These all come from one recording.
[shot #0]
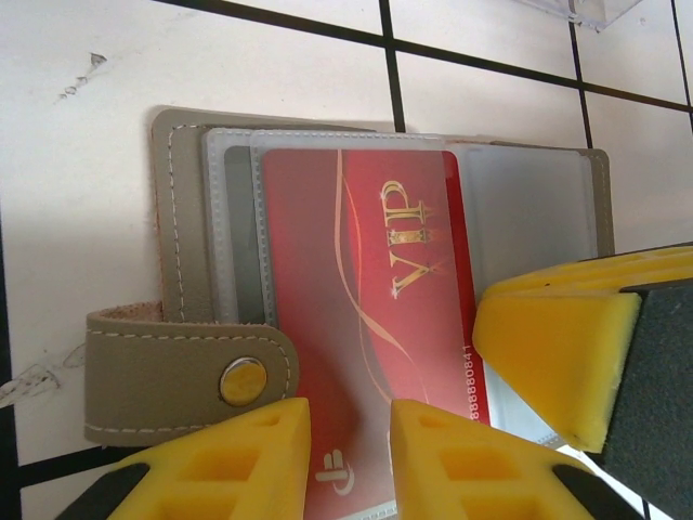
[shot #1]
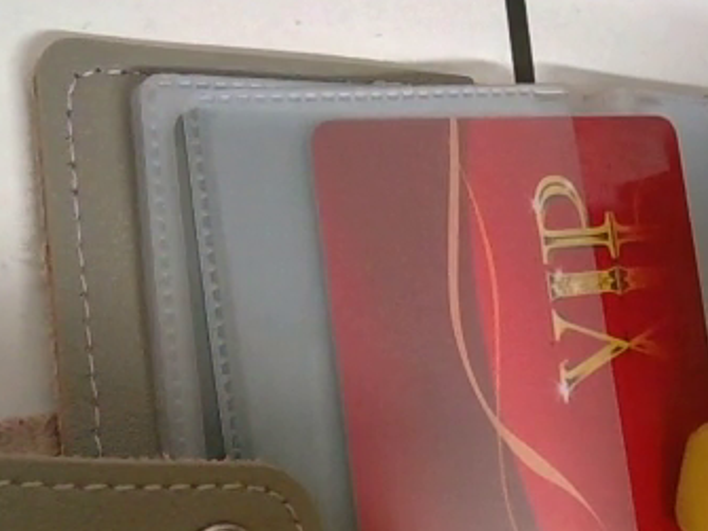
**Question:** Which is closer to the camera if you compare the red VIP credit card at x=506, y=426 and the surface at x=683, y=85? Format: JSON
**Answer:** {"result": "red VIP credit card at x=506, y=426"}

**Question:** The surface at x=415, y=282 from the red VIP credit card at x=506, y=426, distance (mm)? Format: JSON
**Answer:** {"result_mm": 21}

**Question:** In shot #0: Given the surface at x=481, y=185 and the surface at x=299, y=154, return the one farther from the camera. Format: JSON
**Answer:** {"result": "surface at x=481, y=185"}

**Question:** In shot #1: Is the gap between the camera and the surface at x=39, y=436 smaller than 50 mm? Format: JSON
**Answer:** {"result": false}

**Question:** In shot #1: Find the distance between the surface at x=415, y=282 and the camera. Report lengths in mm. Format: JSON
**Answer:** {"result_mm": 103}

